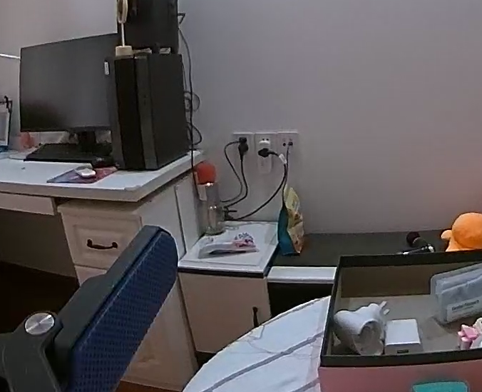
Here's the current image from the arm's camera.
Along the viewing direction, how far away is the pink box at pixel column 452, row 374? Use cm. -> 36.5 cm
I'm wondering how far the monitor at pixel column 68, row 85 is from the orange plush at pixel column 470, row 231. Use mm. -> 1534 mm
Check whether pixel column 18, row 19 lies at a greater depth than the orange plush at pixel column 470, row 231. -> Yes
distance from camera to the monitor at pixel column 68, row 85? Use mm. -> 1615 mm
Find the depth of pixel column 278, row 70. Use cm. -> 152.5 cm
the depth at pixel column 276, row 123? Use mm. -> 1582 mm
